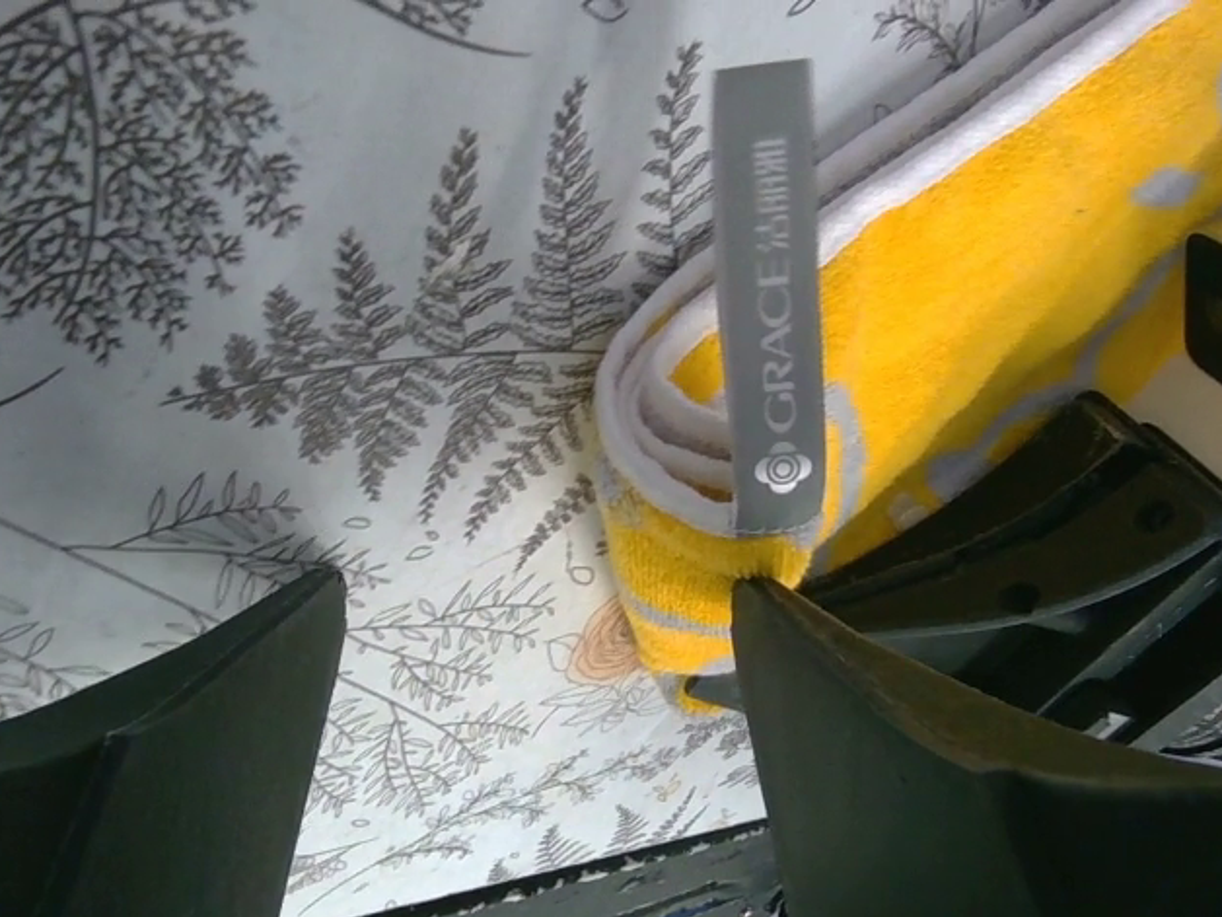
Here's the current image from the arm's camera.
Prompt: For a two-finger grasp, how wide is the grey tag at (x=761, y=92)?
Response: 1.3 centimeters

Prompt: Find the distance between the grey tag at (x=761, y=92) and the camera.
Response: 10.6 centimeters

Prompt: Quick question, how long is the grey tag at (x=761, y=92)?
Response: 6.6 centimeters

